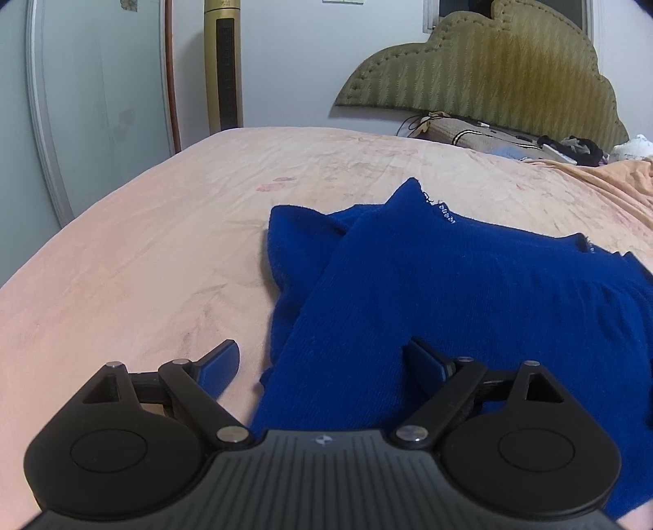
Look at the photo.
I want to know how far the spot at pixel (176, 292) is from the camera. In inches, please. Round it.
7 in
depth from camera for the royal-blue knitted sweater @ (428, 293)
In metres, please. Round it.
0.17 m
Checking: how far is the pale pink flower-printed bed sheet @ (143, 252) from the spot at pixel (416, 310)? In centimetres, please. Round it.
21 cm
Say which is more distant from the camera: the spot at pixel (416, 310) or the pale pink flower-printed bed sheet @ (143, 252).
the pale pink flower-printed bed sheet @ (143, 252)
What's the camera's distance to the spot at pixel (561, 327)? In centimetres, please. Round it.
15 cm
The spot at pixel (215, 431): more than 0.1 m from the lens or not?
no
